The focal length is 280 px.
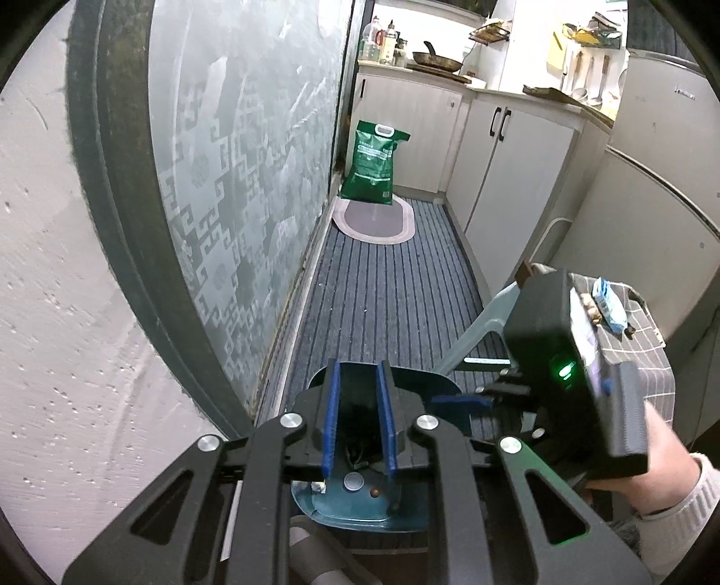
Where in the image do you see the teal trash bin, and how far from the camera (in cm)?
(356, 509), 43.2 cm

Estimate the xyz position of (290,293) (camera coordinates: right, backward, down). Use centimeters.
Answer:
(-16.2, -65.7, -1.1)

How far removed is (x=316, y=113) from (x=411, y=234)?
2.516 feet

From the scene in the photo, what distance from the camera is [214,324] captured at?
0.27 m

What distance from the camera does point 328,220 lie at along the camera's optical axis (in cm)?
109.3

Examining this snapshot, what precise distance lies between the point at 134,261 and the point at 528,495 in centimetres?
19.6

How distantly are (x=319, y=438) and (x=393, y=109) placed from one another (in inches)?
58.04

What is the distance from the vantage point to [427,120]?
1.17 metres

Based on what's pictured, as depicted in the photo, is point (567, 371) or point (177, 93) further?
point (177, 93)

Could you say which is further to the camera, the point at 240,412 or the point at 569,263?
the point at 569,263

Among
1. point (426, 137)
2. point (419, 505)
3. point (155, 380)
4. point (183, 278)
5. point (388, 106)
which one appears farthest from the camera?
point (426, 137)

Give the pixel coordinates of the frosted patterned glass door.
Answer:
[252, 189]

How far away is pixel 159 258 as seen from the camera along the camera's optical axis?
148mm

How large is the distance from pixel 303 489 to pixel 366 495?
12.8cm

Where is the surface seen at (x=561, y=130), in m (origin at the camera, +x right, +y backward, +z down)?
(0.527, -0.465, -0.433)

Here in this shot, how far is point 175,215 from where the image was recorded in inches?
6.54

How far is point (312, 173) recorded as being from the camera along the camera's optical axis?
26.66 inches

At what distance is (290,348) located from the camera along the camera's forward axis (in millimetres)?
636

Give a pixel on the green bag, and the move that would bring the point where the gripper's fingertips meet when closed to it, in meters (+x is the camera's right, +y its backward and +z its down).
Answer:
(374, 167), offset (0.085, -1.143, -0.690)

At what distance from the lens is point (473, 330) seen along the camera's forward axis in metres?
0.41
